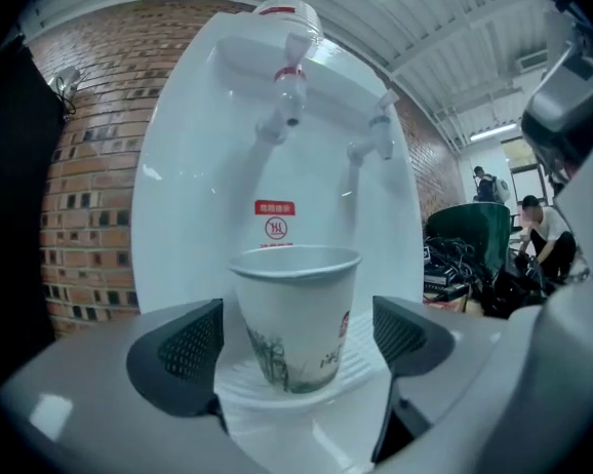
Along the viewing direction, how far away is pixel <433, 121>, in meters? 1.737 m, roughly.
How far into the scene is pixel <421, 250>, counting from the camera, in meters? It's roughly 0.170 m from the lens.
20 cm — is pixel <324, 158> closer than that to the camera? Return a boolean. true
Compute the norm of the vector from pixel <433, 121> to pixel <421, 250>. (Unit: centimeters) It's about 343.8 cm.
